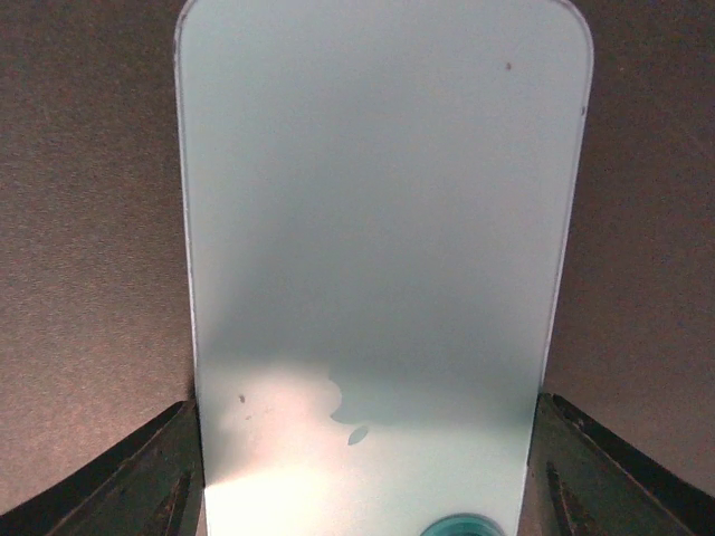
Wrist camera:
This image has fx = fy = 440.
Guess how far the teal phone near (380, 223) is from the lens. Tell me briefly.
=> The teal phone near (380, 223) sits 7.9 cm from the camera.
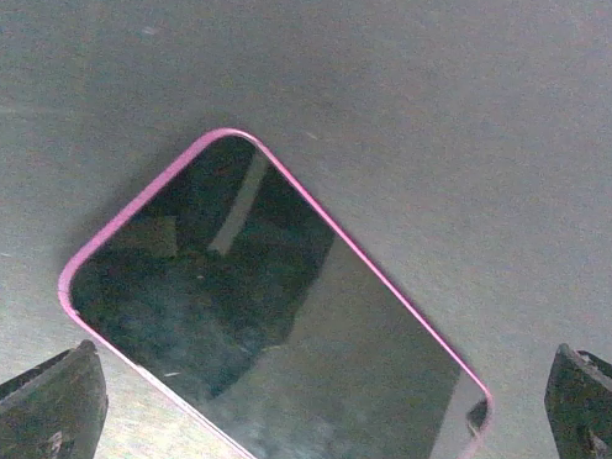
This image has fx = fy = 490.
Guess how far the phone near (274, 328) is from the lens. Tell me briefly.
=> The phone near (274, 328) sits 15.2 cm from the camera.
